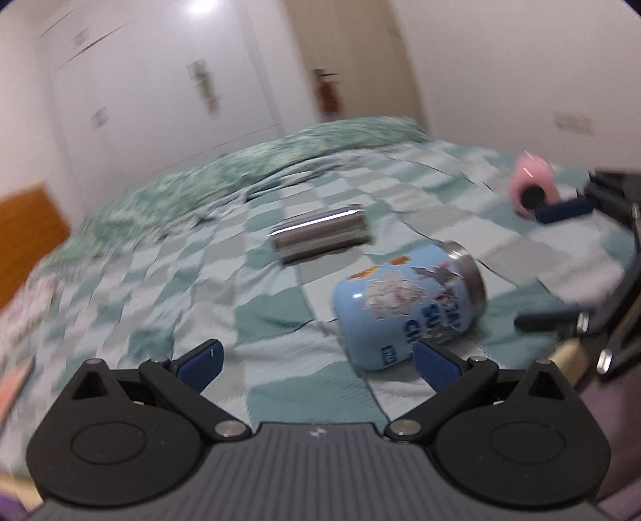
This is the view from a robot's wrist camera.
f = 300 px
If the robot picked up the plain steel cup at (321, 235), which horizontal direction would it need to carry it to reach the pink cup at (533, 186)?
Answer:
right
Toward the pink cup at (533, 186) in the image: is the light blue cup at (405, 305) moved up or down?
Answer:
up
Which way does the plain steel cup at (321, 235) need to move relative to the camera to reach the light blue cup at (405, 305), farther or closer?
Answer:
closer
